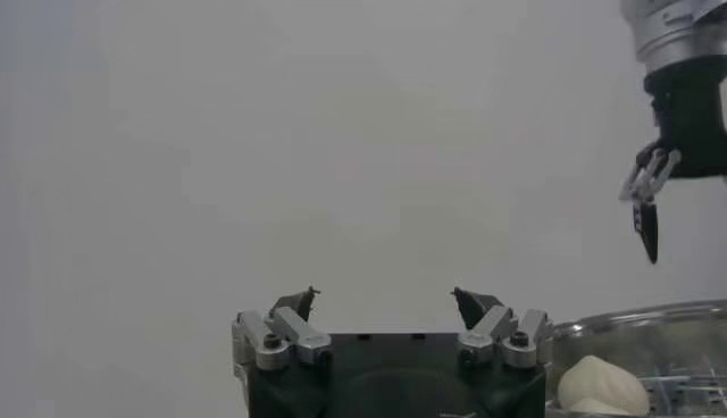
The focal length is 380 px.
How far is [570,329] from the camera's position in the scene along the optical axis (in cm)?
42.3

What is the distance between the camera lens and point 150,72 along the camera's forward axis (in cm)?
51.6

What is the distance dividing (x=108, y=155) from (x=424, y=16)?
0.493 m

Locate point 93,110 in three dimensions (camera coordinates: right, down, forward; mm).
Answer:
(-368, -142, 505)

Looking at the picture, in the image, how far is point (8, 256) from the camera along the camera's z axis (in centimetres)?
48.7

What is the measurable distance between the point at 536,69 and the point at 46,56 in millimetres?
701

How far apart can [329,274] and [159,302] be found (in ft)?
0.768

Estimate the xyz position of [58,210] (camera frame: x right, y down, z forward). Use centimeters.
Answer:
(-40.8, -0.6, 49.6)

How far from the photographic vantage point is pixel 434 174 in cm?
55.8

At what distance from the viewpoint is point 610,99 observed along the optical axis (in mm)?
592

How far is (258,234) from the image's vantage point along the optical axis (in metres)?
0.526

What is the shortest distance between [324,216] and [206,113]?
219 mm

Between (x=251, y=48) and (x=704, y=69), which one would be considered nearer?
(x=704, y=69)

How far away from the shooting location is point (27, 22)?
19.67 inches

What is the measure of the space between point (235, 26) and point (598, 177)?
594mm

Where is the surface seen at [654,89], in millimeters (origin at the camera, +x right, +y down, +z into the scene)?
(298, -129, 379)

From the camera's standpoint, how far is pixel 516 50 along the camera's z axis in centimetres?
57.7

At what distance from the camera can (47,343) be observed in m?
0.488

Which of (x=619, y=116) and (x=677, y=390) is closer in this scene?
(x=677, y=390)

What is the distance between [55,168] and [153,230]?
0.151m

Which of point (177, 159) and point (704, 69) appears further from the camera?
point (177, 159)
